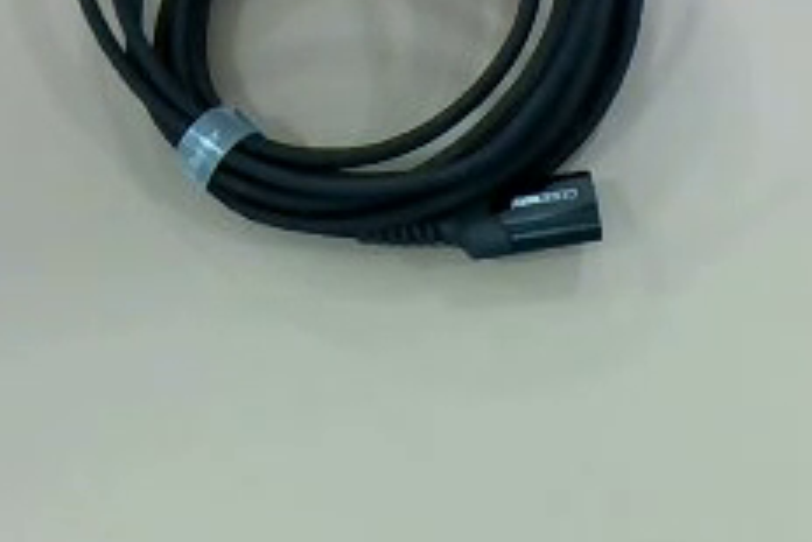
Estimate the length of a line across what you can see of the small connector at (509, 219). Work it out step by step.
True span ≈ 3.5 cm
Endpoints: (444, 230), (596, 205)
Apparent span = √((596 − 444)² + (230 − 205)²) = 154 px
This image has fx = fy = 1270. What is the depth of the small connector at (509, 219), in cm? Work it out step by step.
Distance = focal length × true span / apparent span = 1270 × 3.5 / 154 = 28.9 cm
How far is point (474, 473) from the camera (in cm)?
29.5
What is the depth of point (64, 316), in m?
0.295
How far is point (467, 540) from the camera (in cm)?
29.5
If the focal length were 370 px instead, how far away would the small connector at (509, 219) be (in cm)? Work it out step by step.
Distance = focal length × true span / apparent span = 370 × 3.5 / 154 = 8.4 cm
